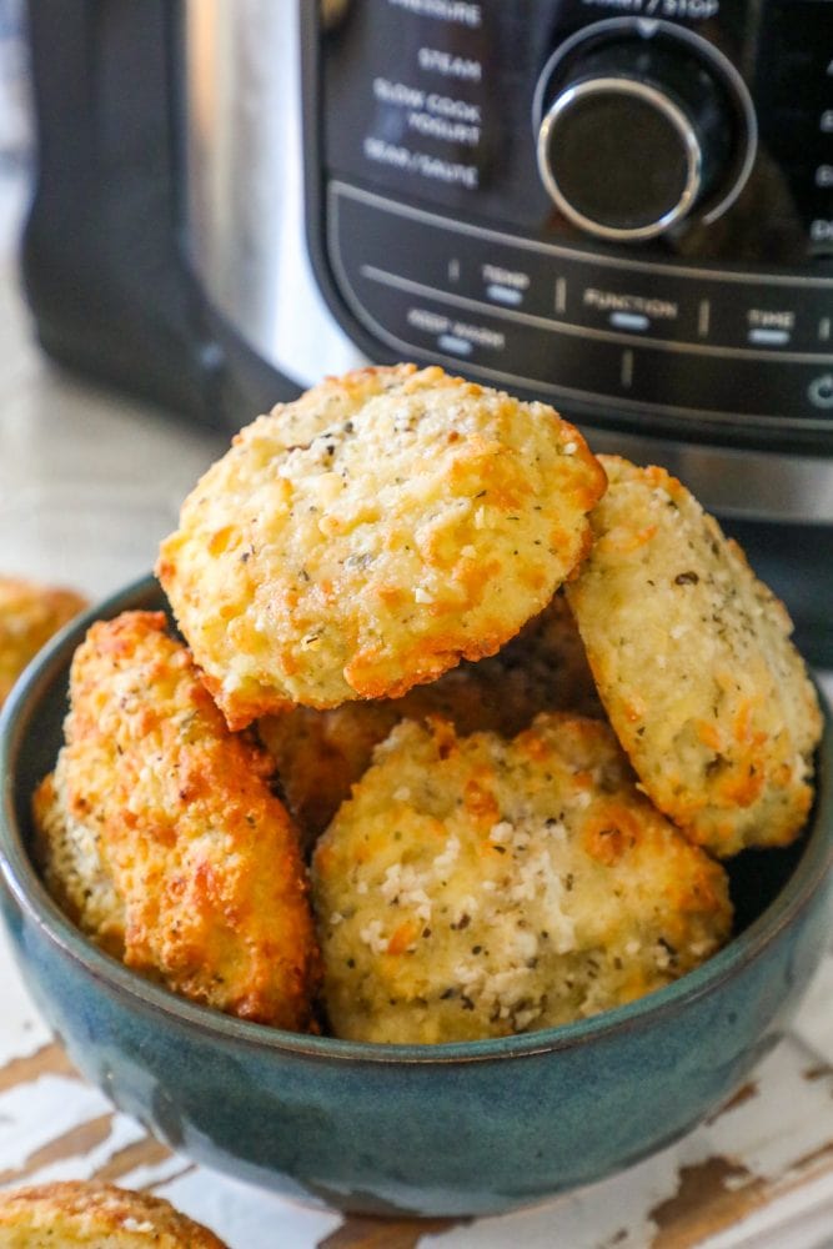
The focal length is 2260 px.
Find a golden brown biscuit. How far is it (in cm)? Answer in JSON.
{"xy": [375, 537], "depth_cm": 39.6}
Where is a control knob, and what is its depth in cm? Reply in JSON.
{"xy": [633, 138], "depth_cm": 47.5}
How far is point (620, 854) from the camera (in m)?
0.41
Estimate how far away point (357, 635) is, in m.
0.39
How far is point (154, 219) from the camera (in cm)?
62.6
